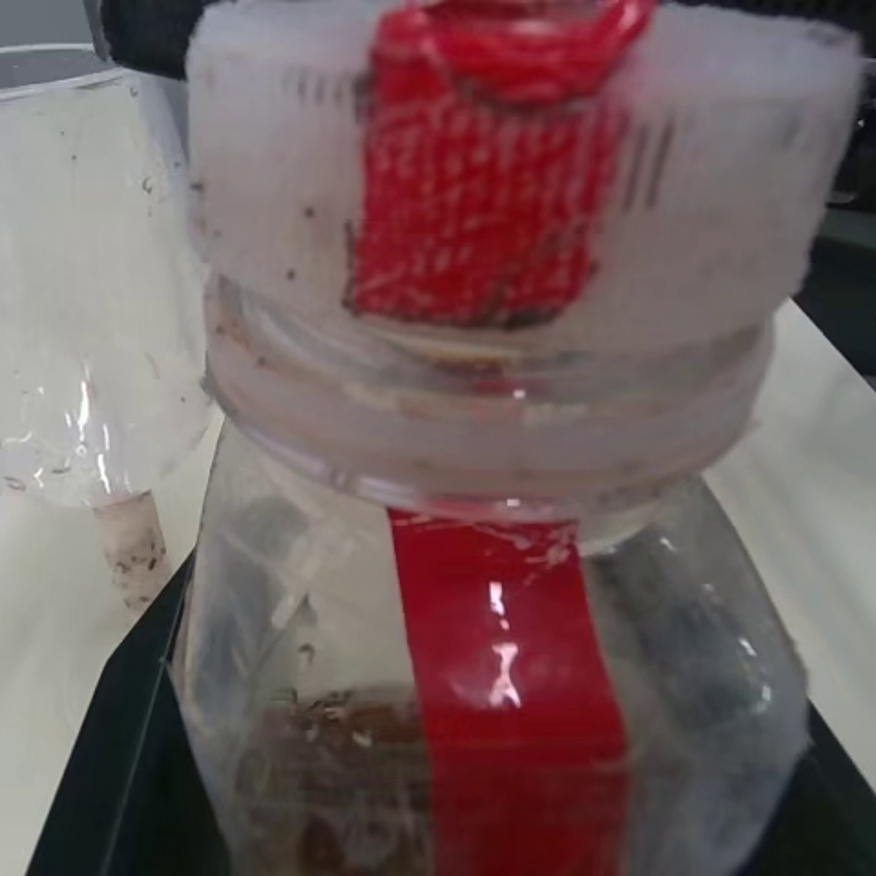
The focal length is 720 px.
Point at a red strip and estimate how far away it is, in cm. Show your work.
Pixel: (488, 163)
Endpoints: (365, 144), (614, 169)
Size in pixels = sqrt((614 - 365)^2 + (169 - 144)^2) = 250 px
Actual size: about 3.1 cm
Distance = focal length * actual size / size in pixels = 720 * 3.1 / 250 = 8.9 cm
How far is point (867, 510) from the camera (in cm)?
27.4
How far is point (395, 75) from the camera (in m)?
0.084
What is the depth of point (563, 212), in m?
0.088
